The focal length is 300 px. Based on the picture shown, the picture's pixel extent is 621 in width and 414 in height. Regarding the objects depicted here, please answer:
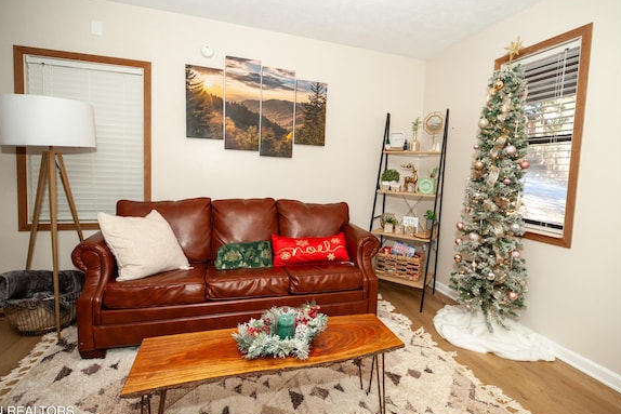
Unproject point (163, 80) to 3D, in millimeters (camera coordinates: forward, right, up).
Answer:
(2987, -1423, 1237)

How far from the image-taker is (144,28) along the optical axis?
9.47ft

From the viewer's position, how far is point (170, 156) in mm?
3075

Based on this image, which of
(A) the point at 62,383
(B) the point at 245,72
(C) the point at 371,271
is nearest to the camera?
(A) the point at 62,383

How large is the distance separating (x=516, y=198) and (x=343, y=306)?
1.63 metres

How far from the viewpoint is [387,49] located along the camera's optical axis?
11.4 feet

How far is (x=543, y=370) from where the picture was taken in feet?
6.84

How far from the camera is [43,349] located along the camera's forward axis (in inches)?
87.1

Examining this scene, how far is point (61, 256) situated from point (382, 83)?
3.82m

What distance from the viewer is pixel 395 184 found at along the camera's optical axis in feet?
11.2

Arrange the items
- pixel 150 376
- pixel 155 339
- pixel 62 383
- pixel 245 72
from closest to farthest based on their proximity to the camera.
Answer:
pixel 150 376, pixel 155 339, pixel 62 383, pixel 245 72

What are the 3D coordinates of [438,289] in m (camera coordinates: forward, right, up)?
(3.51, 1.51, -0.96)

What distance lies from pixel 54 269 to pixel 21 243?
903 mm

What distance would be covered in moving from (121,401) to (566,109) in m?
3.57

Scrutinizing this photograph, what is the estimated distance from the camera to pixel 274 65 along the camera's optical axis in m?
3.25

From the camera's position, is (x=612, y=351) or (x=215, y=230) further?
(x=215, y=230)

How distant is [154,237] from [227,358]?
133 cm

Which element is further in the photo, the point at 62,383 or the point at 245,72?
the point at 245,72

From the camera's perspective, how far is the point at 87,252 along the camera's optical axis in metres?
2.12

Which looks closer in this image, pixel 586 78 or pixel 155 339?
pixel 155 339

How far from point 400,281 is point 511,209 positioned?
1284 mm

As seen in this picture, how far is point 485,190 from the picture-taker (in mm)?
2417

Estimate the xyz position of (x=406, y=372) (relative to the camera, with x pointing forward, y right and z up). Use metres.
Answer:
(2.01, 0.64, -1.10)
